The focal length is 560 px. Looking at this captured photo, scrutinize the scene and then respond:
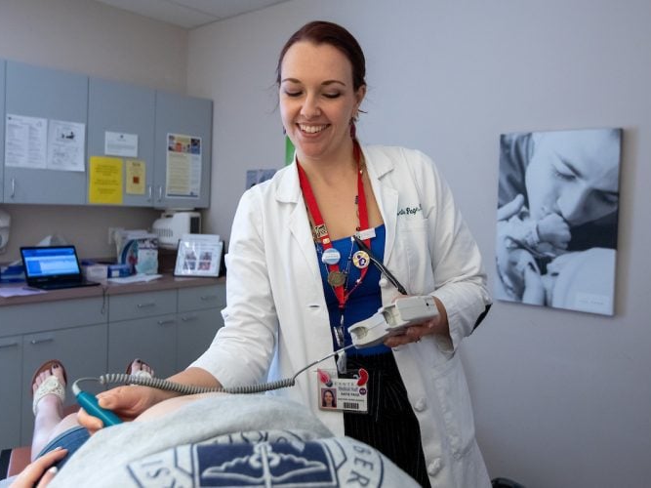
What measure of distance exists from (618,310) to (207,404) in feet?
6.79

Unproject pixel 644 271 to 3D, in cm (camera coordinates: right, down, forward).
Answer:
(124, 11, 220)

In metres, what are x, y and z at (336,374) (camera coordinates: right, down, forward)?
(0.02, 0.28, 1.21)

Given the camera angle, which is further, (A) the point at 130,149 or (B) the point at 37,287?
(A) the point at 130,149

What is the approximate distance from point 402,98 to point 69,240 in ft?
7.26

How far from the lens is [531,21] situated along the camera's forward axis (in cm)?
245

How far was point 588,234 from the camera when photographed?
2287mm

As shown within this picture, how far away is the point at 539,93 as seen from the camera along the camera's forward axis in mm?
2435

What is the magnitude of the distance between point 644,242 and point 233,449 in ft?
6.94

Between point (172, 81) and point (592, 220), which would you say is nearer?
point (592, 220)

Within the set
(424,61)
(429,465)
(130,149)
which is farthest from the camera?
(130,149)

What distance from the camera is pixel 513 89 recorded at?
251 cm

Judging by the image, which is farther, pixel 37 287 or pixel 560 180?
pixel 37 287

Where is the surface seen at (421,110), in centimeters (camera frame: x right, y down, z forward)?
(48, -67, 283)

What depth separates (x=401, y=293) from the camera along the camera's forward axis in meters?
1.23

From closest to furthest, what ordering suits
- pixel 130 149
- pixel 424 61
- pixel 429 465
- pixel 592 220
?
pixel 429 465
pixel 592 220
pixel 424 61
pixel 130 149

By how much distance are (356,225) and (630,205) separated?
144 centimetres

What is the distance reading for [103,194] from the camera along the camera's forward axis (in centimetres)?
332

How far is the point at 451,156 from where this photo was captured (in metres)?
2.73

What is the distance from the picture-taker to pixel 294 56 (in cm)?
123

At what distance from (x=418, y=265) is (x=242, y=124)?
2.73 meters

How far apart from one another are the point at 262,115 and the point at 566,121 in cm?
194

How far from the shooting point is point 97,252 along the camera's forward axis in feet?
12.0
